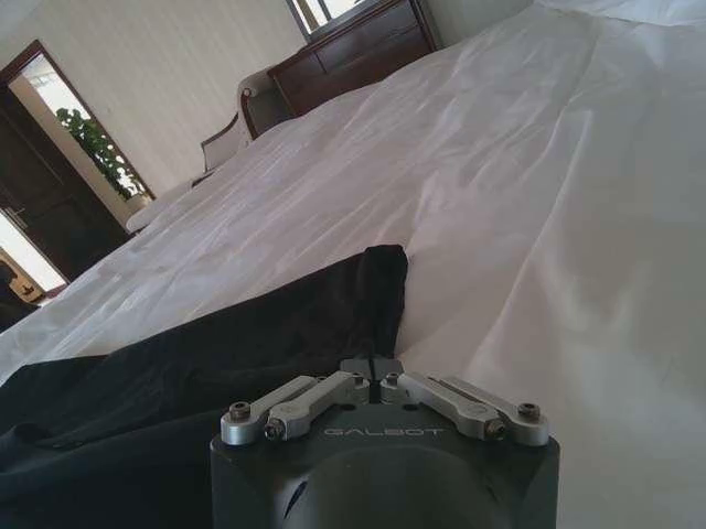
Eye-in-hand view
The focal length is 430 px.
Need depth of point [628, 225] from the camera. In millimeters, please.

277

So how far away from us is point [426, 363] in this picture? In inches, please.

10.9

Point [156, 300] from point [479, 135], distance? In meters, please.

0.494

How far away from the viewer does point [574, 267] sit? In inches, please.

10.7

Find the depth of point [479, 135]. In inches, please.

21.8

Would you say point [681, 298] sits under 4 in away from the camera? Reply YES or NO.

NO.

